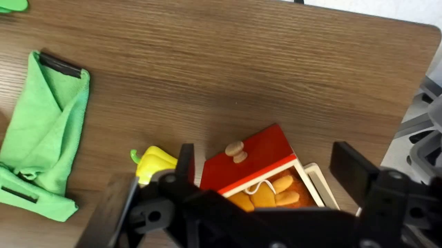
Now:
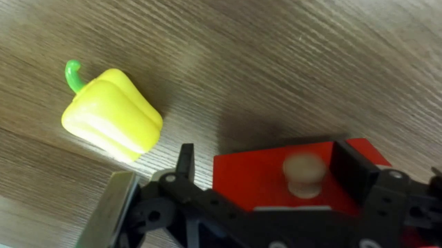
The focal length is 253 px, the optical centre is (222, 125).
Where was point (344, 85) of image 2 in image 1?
[270, 117]
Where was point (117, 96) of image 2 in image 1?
[157, 159]
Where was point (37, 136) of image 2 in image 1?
hidden
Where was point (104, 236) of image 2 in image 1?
on the gripper
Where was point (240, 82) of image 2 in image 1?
[215, 132]
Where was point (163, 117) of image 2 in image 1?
hidden
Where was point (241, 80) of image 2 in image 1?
[215, 131]
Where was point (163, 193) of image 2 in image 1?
on the gripper
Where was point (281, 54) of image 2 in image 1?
[230, 113]
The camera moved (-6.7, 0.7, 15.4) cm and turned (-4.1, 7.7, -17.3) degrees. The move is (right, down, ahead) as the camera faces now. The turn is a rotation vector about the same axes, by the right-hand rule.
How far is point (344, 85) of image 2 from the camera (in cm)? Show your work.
In image 1: (270, 117)
Lens distortion: small
Without the rotation = (270, 117) rotated by (4.1, -7.7, 17.3) degrees = (239, 109)
Shift in x = 239 - 344 = -105 px
Pixels from centre = 239 - 222 = 17 px
Depth = (focal length * move right - pixels from centre * move ahead) / shift = (253 * (-6.7) - 17 * 15.4) / (-105) = (-1695.1 - 261.8) / (-105) = -1956.9 / (-105) = 18.6 cm
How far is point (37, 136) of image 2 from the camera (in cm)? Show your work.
In image 1: hidden, so can't triangulate
Estimated depth: about 21.5 cm
